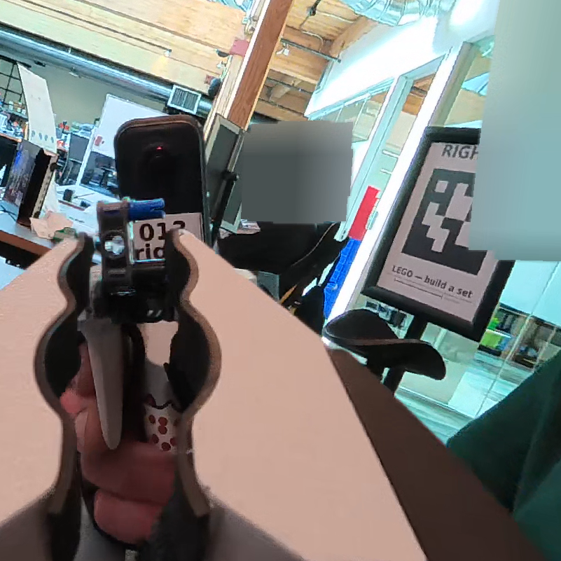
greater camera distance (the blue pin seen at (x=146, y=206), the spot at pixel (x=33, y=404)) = the blue pin seen at (x=146, y=206)
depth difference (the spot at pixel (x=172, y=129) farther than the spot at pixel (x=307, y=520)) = 20.0 cm
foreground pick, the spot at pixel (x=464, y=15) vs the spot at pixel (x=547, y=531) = the spot at pixel (x=547, y=531)
